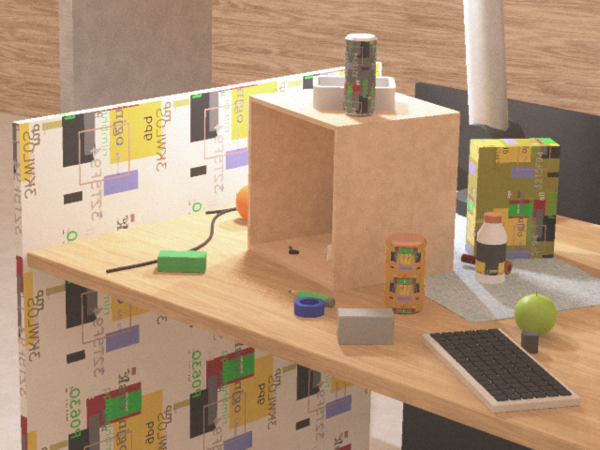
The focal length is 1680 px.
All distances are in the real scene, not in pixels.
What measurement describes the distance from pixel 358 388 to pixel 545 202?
92.4cm

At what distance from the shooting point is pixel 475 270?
2.895 m

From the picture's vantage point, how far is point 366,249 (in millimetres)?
2834

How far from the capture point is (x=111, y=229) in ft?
10.324

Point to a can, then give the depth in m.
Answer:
(405, 273), 2.691 m

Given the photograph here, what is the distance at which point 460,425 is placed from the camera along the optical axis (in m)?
3.801

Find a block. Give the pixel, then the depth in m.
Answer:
(182, 262), 2.907 m

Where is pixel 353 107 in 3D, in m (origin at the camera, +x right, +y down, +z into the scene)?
(0.091, -0.198, 2.812)

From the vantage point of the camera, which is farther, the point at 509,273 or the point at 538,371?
the point at 509,273

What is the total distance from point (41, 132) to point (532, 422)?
1133mm

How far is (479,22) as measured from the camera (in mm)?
3215

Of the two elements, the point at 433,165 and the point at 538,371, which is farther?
the point at 433,165

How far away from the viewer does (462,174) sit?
12.020 ft

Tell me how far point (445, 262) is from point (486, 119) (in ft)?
1.416

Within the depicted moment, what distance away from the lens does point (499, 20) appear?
3.222 m

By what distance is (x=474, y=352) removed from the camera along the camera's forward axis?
8.209 feet

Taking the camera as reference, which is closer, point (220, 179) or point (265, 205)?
point (265, 205)

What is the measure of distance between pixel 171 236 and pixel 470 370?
2.882ft

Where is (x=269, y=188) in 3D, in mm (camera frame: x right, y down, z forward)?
(-55, -66, 3040)
